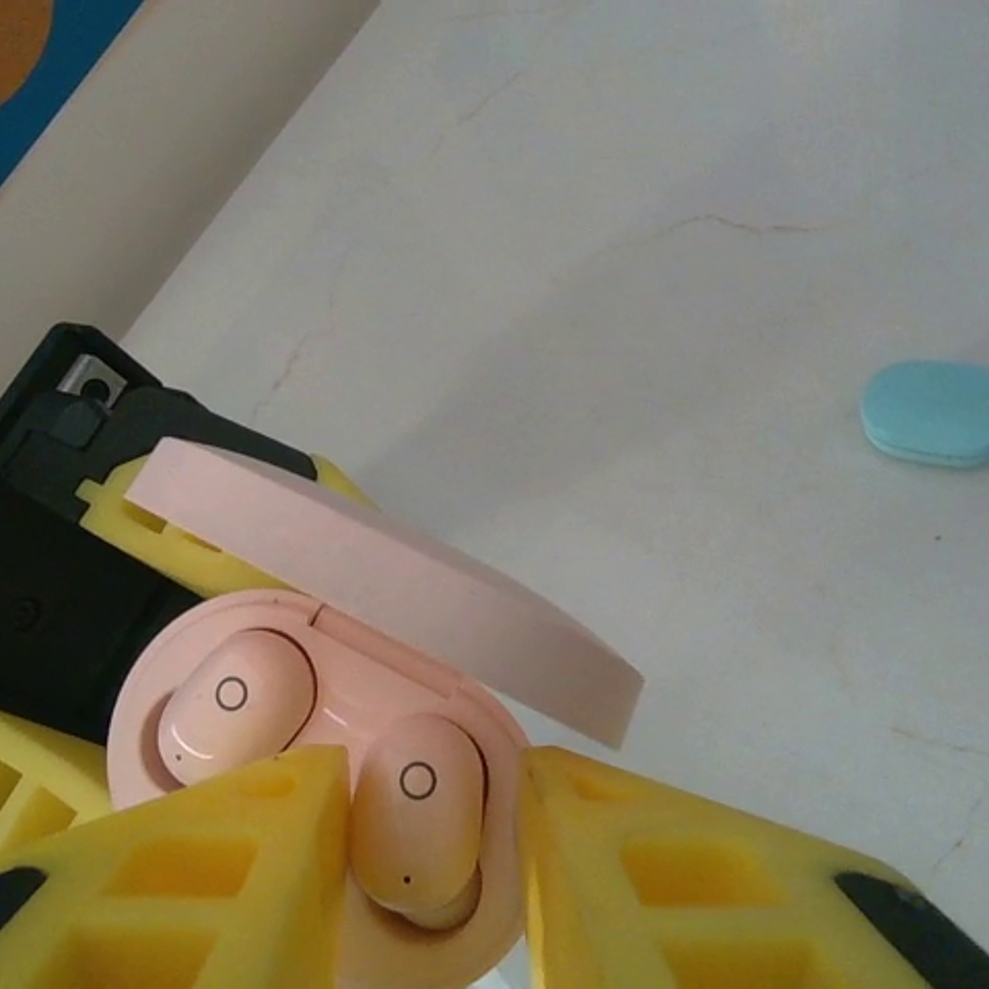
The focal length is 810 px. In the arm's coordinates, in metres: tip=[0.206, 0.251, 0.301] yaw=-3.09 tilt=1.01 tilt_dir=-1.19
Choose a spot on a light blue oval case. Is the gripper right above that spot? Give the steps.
Light blue oval case: at (942, 413)
Going straight down, the gripper lands at: (434, 784)
Error right in the picture ≈ 0.106 m
Error up in the picture ≈ 0.171 m
Picture right, in the arm's axes = (cos(yaw), sin(yaw)) = (cos(-3.09), sin(-3.09)) = (-0.999, -0.052)
Picture up, in the arm's axes = (-sin(yaw), cos(yaw)) = (0.052, -0.999)
Move = error right × picture right + error up × picture up = 0.106 × (-0.999, -0.052) + 0.171 × (0.052, -0.999) = (-0.097, -0.176) m
Goal = tip + move = (0.206, 0.251) + (-0.097, -0.176) = (0.109, 0.075) m
Distance to move = √((-0.097)² + (-0.176)²) = 0.201 m
Lined up (within 0.02 m)? 0.201 ≥ 0.02, so no
